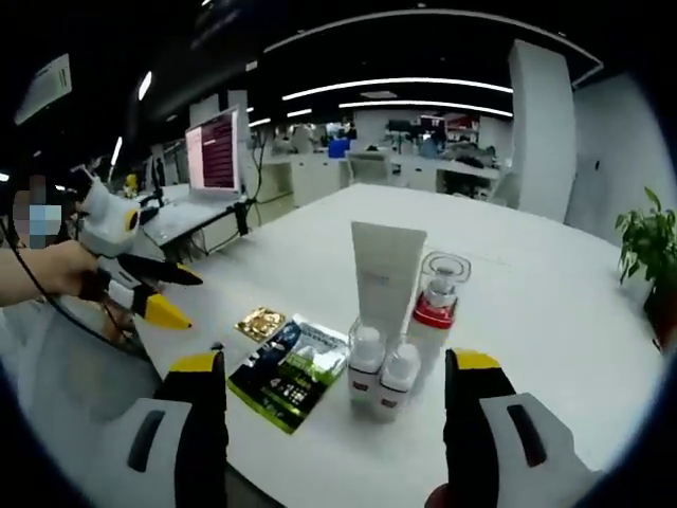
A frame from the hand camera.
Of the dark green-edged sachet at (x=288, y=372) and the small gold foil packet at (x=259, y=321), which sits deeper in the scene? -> the small gold foil packet
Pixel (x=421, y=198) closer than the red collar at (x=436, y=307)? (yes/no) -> no
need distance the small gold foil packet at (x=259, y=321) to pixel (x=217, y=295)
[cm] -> 13.3cm
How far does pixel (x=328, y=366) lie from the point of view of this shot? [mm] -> 263mm
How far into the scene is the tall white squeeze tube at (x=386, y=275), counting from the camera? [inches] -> 7.3in
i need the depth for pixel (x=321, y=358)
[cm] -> 27.5cm
